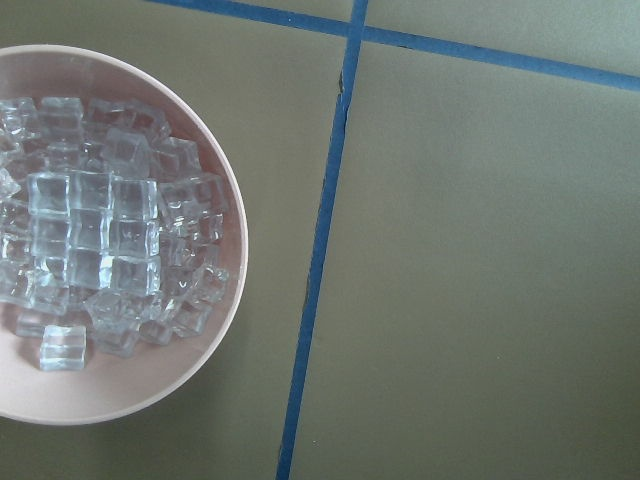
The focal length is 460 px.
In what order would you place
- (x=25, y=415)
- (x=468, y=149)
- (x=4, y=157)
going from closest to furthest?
(x=25, y=415), (x=4, y=157), (x=468, y=149)

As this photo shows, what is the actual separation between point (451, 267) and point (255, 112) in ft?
0.608

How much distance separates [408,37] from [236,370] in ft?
0.906

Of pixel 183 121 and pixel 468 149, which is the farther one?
pixel 468 149

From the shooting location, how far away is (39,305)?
29.2 centimetres

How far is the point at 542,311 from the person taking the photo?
1.174 ft

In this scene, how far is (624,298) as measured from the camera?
1.181ft

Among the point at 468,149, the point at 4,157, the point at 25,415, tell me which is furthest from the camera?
the point at 468,149

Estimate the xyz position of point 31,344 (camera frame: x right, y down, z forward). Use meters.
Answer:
(-0.185, 0.068, 0.295)

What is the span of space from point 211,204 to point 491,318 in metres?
0.227

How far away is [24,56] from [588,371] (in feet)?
1.422

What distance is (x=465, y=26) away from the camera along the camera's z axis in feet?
1.091

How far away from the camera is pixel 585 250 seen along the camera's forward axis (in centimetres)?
35.4

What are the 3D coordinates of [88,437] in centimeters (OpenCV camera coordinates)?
(-17.7, 15.1, 35.1)

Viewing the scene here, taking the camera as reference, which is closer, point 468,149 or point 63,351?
point 63,351

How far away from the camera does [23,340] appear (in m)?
0.295

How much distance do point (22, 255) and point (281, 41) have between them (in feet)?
0.729

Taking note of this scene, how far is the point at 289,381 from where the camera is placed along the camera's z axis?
0.354m

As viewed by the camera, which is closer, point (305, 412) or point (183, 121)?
point (183, 121)

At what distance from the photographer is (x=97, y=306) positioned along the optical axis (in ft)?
0.957

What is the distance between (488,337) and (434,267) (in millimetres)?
71

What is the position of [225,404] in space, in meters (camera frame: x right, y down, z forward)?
(-0.073, 0.127, 0.354)

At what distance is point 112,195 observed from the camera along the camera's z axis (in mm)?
280
